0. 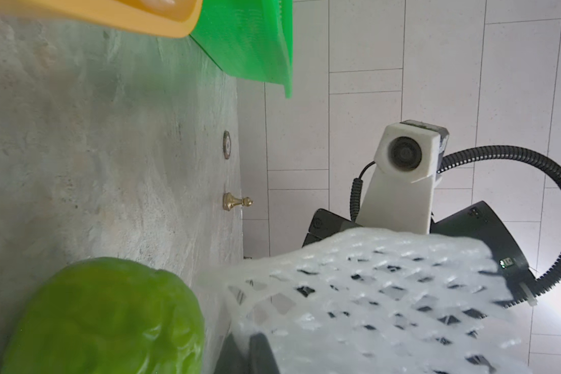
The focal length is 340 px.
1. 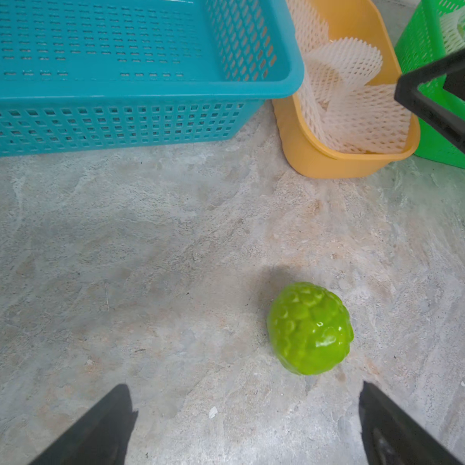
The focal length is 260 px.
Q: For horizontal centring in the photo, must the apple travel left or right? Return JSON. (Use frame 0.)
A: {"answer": "right"}
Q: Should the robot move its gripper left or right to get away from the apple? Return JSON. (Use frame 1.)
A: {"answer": "left"}
